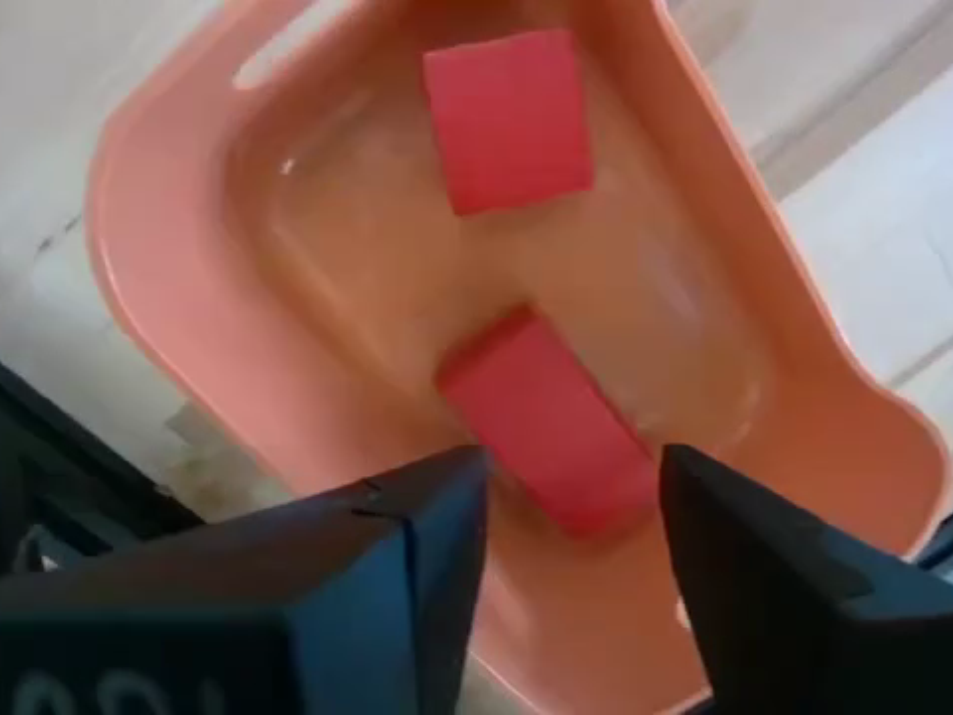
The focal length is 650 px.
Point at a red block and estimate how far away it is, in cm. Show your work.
Position in the image: (503, 82)
Endpoints: (495, 41), (526, 203)
Apparent size = sqrt((526 - 495)^2 + (203 - 41)^2) = 165 px
Actual size: about 3.1 cm
Depth = focal length * actual size / apparent size = 650 * 3.1 / 165 = 12.2 cm
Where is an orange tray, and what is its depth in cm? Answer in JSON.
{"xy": [300, 279], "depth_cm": 15.9}
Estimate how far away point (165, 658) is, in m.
0.036
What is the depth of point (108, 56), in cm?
14.1
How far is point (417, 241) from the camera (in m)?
0.161
